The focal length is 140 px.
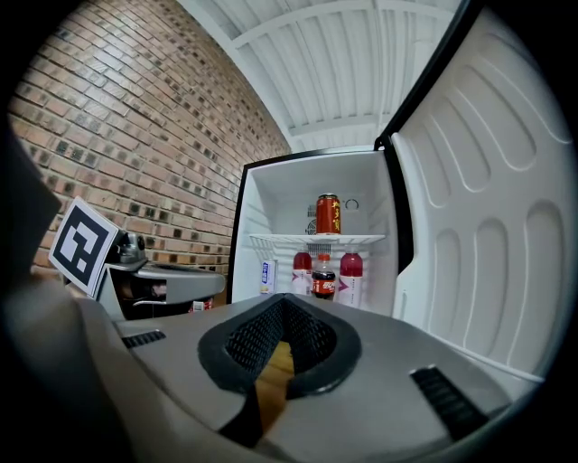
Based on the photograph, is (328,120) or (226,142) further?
(328,120)

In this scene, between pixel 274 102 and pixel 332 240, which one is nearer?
pixel 332 240

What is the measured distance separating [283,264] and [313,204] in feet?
0.827

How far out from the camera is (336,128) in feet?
5.102

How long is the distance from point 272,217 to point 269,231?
5.5cm

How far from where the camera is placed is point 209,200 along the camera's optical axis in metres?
0.689

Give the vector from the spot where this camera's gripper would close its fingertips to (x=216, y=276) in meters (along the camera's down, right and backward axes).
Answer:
(-0.005, -0.068, -0.019)

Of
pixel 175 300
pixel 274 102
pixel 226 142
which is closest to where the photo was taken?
pixel 175 300

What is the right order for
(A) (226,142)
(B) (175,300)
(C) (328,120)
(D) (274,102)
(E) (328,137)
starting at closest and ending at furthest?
(B) (175,300) < (A) (226,142) < (D) (274,102) < (C) (328,120) < (E) (328,137)

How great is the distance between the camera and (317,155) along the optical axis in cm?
31.9

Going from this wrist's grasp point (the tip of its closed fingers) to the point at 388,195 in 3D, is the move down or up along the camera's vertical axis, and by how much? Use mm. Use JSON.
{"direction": "up", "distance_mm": 124}

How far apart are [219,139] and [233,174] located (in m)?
0.238

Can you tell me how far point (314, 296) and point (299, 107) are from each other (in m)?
2.032

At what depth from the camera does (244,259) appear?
36.5cm

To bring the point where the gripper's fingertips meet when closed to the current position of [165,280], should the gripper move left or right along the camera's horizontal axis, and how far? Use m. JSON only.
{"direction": "left", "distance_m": 0.100}

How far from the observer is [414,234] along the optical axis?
15.8 centimetres

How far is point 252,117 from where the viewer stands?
93.9cm

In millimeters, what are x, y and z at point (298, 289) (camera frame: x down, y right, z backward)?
(186, 28, -400)

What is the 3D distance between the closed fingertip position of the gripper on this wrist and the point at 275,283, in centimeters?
31.7

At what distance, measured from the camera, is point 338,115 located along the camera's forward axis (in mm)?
1441

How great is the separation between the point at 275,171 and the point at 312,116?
5.893ft

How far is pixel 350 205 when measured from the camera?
460mm

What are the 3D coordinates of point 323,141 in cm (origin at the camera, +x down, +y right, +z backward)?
(-138.1, 53.9, -189.5)

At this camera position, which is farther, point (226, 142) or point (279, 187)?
point (226, 142)

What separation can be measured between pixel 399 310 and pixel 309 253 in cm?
33.2

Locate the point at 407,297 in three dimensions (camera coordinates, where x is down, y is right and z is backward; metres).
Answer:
(0.089, 0.153, -0.132)

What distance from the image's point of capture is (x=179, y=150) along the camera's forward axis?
496mm
